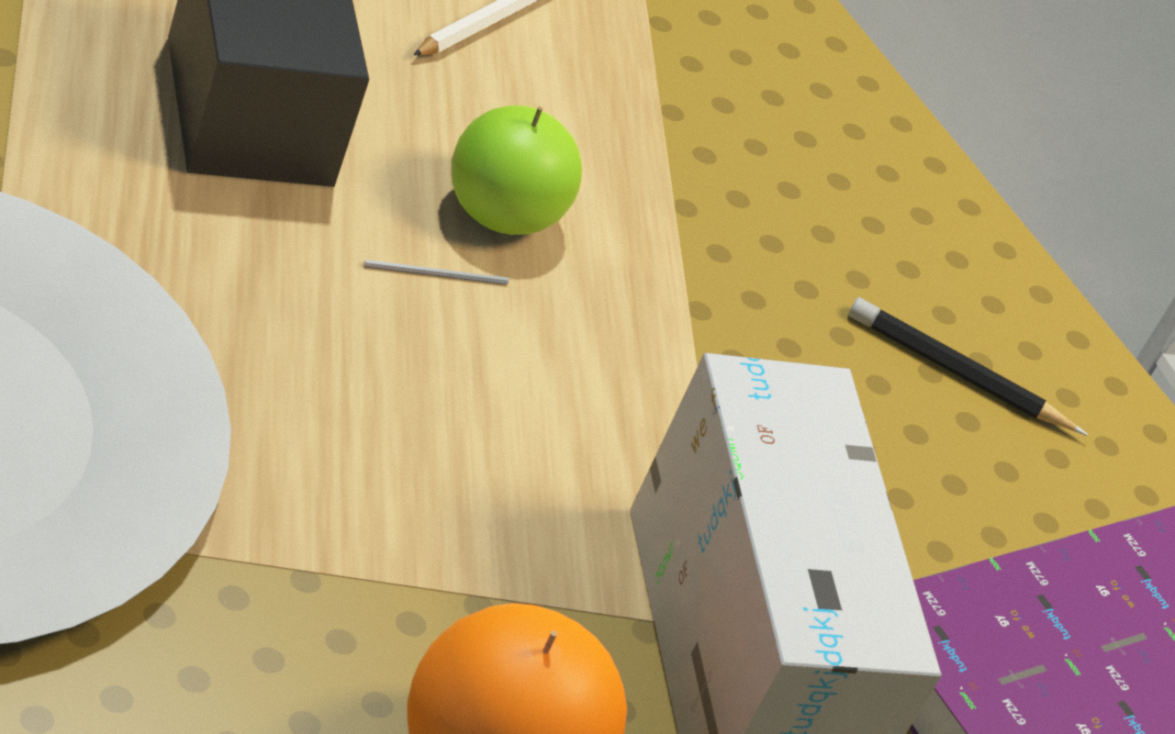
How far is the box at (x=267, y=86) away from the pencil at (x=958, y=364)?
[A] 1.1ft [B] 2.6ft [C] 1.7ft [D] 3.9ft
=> [A] 1.1ft
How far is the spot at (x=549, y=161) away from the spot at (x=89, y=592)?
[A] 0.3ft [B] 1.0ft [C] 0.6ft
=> [B] 1.0ft
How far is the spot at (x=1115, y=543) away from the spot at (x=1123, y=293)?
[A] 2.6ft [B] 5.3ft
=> [B] 5.3ft
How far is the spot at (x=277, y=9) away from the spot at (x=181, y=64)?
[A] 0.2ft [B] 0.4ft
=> [A] 0.2ft
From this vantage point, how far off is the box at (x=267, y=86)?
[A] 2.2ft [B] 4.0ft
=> [B] 4.0ft
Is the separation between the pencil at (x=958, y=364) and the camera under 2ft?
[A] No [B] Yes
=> [A] No
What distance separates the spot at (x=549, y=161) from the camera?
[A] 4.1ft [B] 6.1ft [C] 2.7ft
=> [A] 4.1ft
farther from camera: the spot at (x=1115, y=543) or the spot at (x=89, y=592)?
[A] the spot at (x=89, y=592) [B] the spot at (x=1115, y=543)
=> [B] the spot at (x=1115, y=543)
